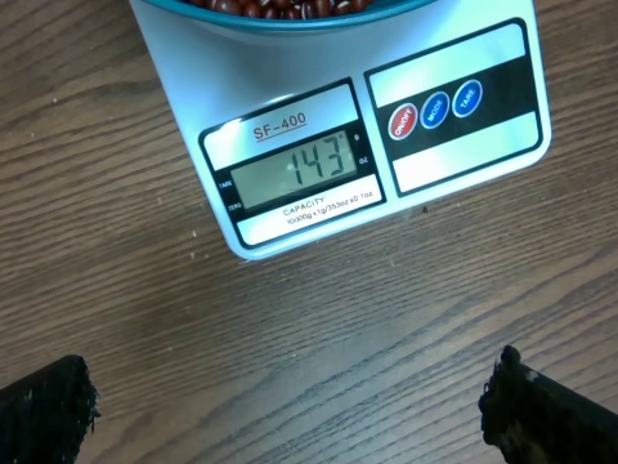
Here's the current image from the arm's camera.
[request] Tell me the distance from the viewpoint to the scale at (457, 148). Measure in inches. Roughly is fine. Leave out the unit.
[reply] 7
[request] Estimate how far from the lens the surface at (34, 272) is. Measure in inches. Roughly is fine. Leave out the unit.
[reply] 8
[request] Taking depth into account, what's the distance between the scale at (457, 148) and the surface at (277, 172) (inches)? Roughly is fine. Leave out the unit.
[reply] 3
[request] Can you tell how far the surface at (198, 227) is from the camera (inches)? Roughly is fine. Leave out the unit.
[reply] 8
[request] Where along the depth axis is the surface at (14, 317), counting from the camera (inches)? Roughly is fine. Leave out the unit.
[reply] 8
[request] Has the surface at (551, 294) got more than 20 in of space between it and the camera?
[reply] No.
